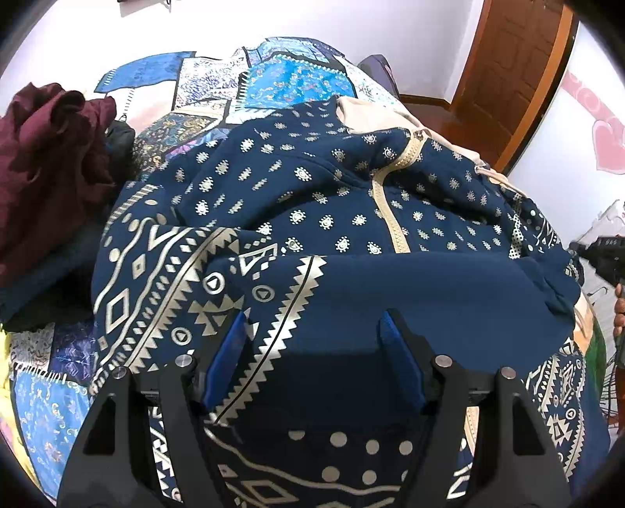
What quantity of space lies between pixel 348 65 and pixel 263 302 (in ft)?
1.94

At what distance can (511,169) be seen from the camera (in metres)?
0.82

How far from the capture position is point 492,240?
21.3 centimetres

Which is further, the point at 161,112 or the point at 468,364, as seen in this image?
the point at 161,112

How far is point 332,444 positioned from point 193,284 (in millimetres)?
103

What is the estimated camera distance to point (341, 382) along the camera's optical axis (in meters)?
0.10

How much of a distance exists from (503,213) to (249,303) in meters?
0.27

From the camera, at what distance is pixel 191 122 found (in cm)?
23.2

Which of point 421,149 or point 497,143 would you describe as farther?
point 497,143

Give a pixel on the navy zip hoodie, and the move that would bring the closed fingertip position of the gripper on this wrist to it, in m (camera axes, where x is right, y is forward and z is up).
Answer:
[313, 203], offset (0.000, 0.046, 0.071)

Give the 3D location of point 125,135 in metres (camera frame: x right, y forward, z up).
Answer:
(-0.267, 0.232, 0.165)

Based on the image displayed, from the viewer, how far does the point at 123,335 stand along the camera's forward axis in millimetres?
97

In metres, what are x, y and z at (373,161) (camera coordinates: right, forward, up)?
(0.050, 0.187, 0.076)

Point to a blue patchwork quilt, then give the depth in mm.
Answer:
[281, 78], 345 mm

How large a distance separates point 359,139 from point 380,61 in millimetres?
1408

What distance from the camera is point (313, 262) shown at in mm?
122

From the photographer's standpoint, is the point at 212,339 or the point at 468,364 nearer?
the point at 212,339

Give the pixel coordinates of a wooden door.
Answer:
[504, 70]

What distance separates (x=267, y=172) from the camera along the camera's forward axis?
16.4 centimetres

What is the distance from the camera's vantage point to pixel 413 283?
0.413 ft
